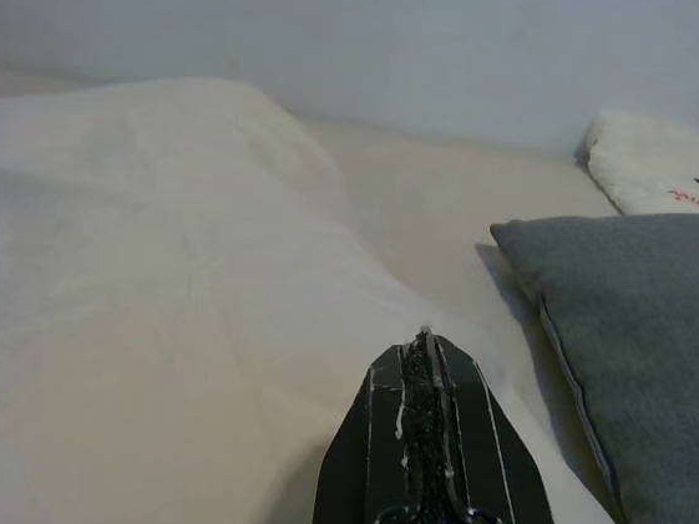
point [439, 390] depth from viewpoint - 8.3 centimetres
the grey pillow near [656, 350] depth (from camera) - 32.3 centimetres
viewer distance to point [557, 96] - 84.1 centimetres
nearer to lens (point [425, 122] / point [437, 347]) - Point [437, 347]
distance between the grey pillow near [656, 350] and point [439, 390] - 30.3 centimetres
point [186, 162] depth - 29.2 centimetres
